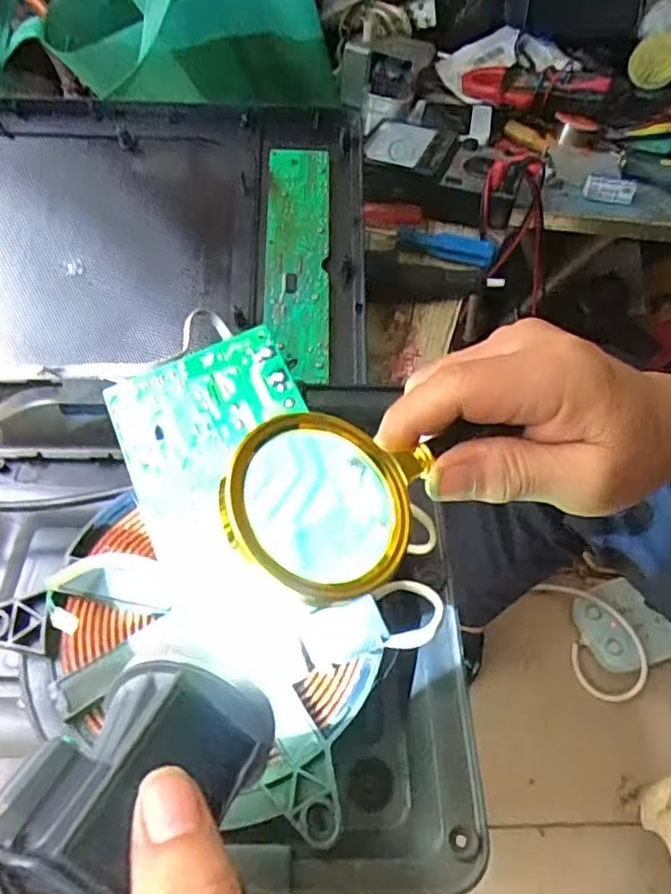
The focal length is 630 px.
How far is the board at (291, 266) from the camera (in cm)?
47.5
